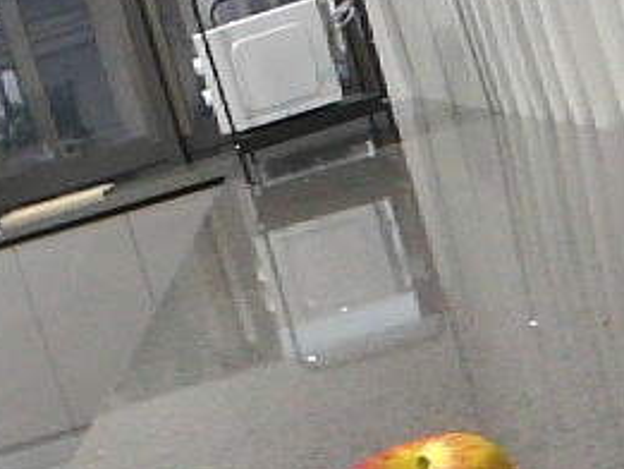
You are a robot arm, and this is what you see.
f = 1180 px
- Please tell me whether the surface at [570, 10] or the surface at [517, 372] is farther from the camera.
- The surface at [570, 10].
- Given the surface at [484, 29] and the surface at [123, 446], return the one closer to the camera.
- The surface at [123, 446].
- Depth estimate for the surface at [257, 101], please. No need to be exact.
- 275 cm.
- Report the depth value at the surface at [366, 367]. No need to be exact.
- 85 cm.
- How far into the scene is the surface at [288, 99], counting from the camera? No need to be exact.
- 275 cm.
